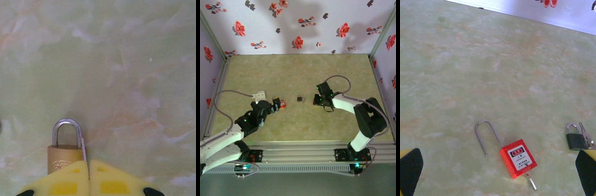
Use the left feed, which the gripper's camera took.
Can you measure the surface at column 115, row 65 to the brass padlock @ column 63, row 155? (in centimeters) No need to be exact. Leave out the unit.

7

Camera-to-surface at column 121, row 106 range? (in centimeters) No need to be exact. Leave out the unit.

11

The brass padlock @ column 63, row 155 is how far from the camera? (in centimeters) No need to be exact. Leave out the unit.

11

